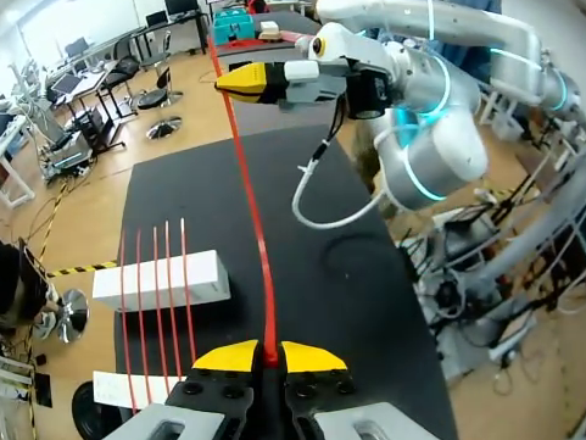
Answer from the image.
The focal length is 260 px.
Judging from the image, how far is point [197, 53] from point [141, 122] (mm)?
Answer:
About 2245 mm
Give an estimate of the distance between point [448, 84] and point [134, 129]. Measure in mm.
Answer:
About 2858 mm
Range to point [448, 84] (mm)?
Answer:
About 281 mm
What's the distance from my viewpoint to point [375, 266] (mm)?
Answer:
About 556 mm
